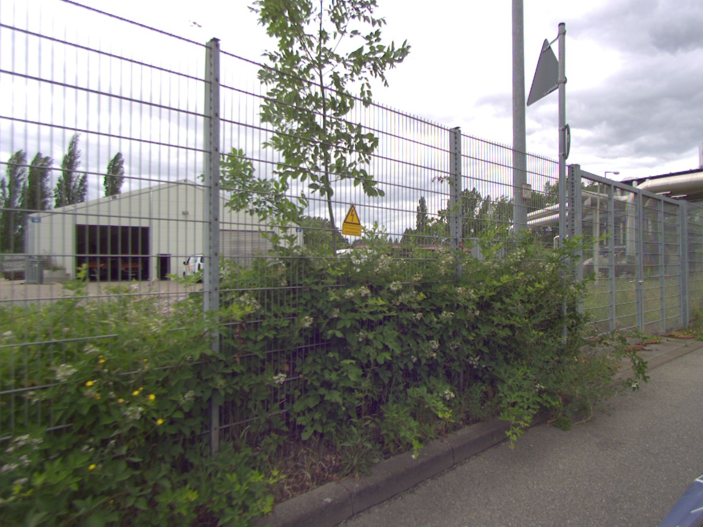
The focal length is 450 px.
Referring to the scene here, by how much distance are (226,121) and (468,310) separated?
2.95 metres

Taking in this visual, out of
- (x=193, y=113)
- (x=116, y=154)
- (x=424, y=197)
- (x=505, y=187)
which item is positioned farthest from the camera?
(x=505, y=187)

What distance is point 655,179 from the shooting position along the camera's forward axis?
76.0ft

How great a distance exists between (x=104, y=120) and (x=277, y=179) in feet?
4.57

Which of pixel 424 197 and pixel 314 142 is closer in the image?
pixel 314 142

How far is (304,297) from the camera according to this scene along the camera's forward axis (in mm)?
3173

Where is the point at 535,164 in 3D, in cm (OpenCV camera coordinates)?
(220, -114, 534)

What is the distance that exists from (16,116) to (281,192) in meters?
1.85

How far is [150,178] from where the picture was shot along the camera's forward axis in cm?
239

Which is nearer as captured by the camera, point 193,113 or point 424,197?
point 193,113

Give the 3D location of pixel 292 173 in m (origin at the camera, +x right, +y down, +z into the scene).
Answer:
(-0.44, -0.65, 3.38)

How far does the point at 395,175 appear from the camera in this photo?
3.57 m

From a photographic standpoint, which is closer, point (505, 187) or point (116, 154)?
point (116, 154)

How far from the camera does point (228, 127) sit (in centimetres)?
268

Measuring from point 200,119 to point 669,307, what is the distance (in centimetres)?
929

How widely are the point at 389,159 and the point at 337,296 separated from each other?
1.22 meters

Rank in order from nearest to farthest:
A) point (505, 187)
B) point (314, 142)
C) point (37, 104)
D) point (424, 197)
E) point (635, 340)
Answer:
point (37, 104) → point (314, 142) → point (424, 197) → point (505, 187) → point (635, 340)

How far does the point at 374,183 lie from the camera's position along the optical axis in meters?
3.75

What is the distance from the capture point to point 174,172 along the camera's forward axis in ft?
8.09

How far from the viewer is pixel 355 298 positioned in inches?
131

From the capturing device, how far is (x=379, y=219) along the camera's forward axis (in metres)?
4.12

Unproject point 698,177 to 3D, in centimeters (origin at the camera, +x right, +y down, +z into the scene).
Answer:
(1663, -394, 2147)

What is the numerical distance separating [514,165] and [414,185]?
172 centimetres
